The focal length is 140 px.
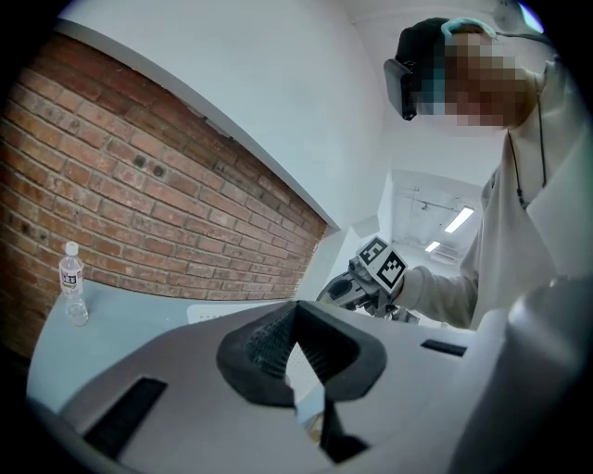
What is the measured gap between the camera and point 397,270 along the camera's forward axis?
0.215 m

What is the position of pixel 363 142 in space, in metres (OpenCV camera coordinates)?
(0.563, -0.764, 0.966)

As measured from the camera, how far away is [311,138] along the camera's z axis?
0.566 meters

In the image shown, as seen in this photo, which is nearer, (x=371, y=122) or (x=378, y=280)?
(x=378, y=280)

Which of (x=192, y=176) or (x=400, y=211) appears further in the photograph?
(x=400, y=211)

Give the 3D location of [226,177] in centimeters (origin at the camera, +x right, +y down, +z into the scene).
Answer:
(-27.1, -22.6, 49.9)

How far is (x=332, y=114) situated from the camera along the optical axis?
0.609 meters

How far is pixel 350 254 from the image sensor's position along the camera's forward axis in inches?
48.69

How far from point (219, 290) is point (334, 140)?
3.272 ft

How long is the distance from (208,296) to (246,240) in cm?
33.4

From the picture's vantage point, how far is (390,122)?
1154 millimetres

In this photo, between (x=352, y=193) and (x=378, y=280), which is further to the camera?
(x=352, y=193)

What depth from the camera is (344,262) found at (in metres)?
1.169

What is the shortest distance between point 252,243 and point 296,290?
641 millimetres

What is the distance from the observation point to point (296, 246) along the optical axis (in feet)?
3.111

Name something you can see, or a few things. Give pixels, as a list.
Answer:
- water bottle (72, 285)

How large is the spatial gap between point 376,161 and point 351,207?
0.515m

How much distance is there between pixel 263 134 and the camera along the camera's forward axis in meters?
0.409
